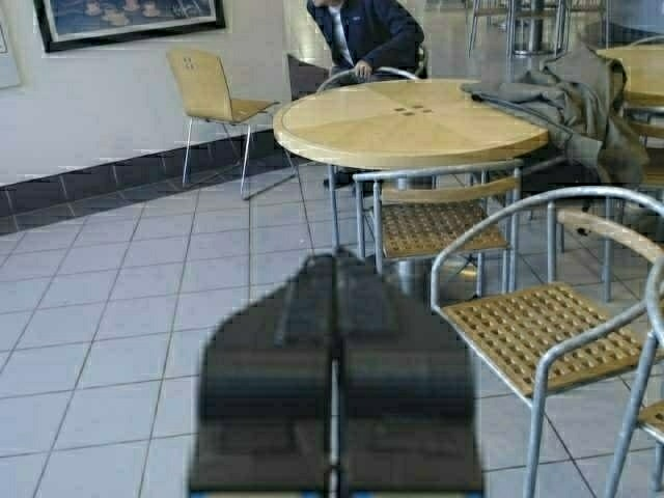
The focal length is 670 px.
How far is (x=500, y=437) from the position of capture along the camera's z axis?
5.920 ft

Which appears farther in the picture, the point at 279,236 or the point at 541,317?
the point at 279,236

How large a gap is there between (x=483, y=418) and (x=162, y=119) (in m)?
2.519

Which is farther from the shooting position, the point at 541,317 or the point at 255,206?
the point at 255,206

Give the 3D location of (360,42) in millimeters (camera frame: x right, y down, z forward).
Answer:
(-8, -878, 3081)

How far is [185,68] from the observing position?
328.9 cm

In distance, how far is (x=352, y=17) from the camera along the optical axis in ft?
9.940

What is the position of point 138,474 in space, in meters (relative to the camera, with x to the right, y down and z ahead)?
(-0.588, 0.636, 1.764)

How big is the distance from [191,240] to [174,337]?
78.8cm

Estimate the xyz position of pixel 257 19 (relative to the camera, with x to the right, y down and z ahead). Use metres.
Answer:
(-0.574, -1.180, 3.694)

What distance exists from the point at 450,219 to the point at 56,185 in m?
2.295

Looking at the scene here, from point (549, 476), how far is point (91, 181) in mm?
2813

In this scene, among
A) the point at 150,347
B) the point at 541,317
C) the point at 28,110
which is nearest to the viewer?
the point at 541,317

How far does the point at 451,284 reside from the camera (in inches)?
97.91

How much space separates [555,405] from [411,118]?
1010 mm

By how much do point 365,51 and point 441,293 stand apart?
4.179 ft

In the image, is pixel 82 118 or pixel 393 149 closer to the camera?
pixel 393 149

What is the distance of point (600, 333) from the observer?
3.973ft

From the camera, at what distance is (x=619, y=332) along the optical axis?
149.5 centimetres

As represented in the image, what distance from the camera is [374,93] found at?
2.572 metres

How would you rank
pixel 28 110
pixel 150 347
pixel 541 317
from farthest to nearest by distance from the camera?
pixel 28 110, pixel 150 347, pixel 541 317

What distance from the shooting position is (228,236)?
3048 millimetres

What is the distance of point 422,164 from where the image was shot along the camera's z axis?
1.903 metres
